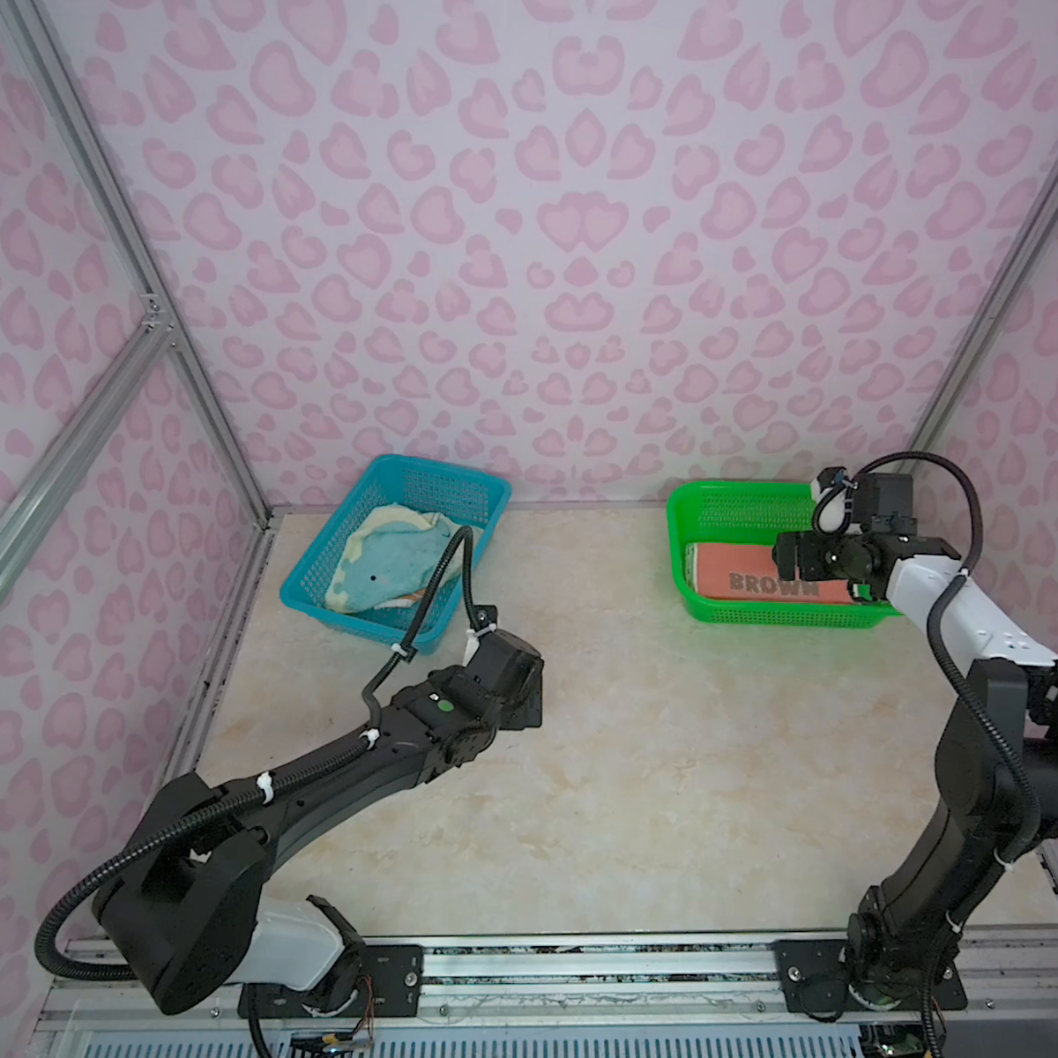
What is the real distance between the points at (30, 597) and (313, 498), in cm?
55.9
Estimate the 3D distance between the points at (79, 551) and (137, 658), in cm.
18.6
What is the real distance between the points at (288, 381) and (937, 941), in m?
1.114
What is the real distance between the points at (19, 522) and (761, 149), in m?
0.950
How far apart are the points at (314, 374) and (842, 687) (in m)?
0.952
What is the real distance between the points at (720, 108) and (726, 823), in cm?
89.3
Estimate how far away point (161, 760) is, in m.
0.974
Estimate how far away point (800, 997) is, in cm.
73.1
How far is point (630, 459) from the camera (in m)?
1.194
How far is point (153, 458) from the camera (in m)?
0.958
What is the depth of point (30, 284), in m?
0.731
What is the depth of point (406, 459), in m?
1.181
